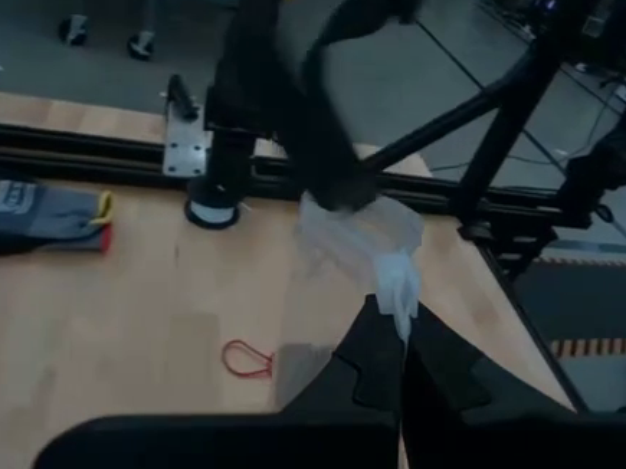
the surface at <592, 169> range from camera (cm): 73.5
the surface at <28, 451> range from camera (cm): 34.7
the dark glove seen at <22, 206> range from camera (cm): 49.6
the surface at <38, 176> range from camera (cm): 55.4
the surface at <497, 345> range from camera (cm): 53.2
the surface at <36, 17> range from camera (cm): 258.3
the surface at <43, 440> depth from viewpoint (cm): 35.5
